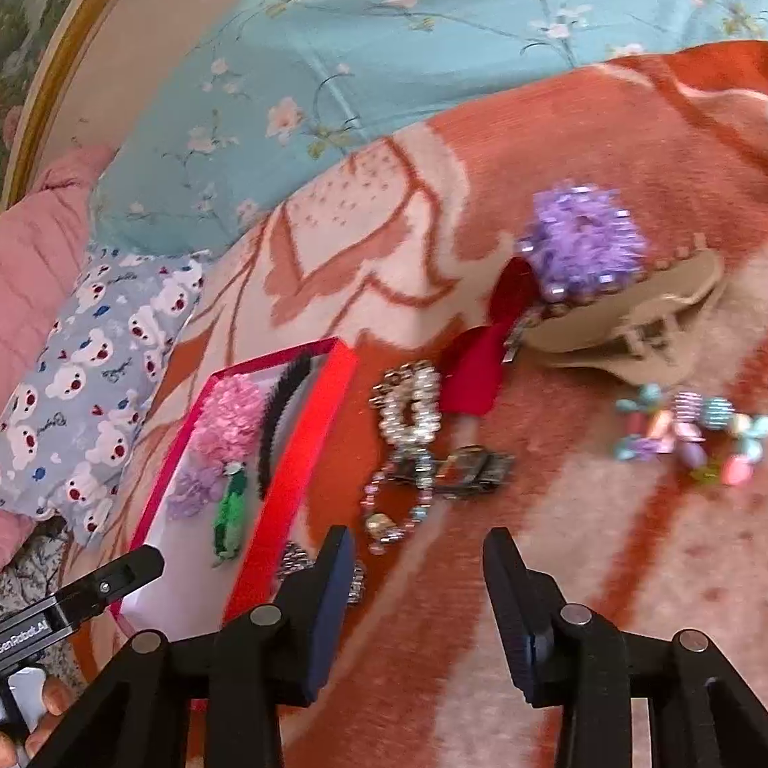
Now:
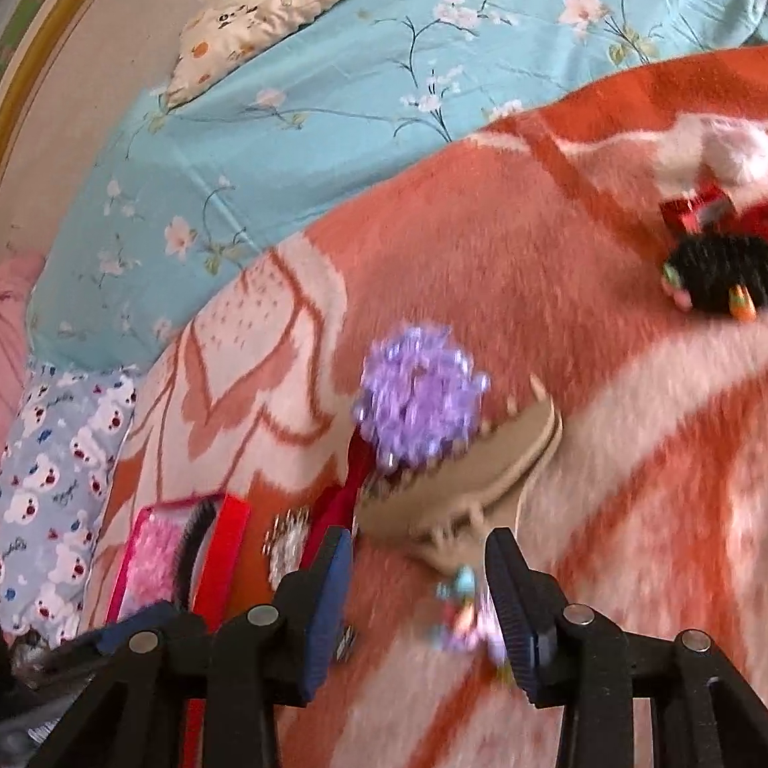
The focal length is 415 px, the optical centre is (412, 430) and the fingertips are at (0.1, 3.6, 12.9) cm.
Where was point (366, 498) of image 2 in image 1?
[536, 319]
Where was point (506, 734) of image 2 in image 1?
[715, 540]
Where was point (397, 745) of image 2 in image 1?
[585, 571]
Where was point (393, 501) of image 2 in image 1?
[574, 314]
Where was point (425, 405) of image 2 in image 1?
[597, 244]
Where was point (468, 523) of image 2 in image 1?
[661, 333]
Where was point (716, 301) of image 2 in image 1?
out of view
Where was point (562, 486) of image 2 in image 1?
[730, 322]
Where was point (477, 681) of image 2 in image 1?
[674, 491]
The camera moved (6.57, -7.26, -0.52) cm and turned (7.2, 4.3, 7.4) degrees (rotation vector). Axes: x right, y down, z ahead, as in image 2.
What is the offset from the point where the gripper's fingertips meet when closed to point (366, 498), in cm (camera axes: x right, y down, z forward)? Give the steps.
Match in image 1: (536, 319)
Lens distortion: small
With the camera's turn undone = (536, 319) rotated by (-7.2, -4.3, -7.4) degrees = (489, 362)
Shift in y = 362 - 498 = -136 px
Pixels from centre = 362 - 430 = -68 px
Depth = (focal length * move down - pixels from centre * move ahead) / shift = (415 * (-7.26) - (-68) * (-0.52)) / (-136) = (-3012.9 - 35.36) / (-136) = -3048.26 / (-136) = 22.4 cm
Right of the camera = (x - centre x) * depth / focal length = (366 - 412) * 22.4 / 415 = -2.5 cm
Down from the camera = (y - centre y) * depth / focal length = (498 - 430) * 22.4 / 415 = 3.7 cm
Offset = (right, down, depth) - fingertips = (-2.5, 3.7, 22.4) - (0.1, 3.6, 12.9) = (-2.6, 0.1, 9.5) cm
Between the fingers? no
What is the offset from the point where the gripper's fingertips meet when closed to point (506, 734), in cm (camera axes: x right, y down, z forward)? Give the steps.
Match in image 1: (715, 540)
Lens distortion: too large to triangulate
Estimated depth ≈ 11.8 cm
Right of the camera ≈ 3.4 cm
Down from the camera ≈ 11.0 cm
Offset = (right, down, depth) - fingertips = (3.4, 11.0, 11.8) - (0.1, 3.6, 12.9) = (3.3, 7.4, -1.1) cm
Between the fingers? no
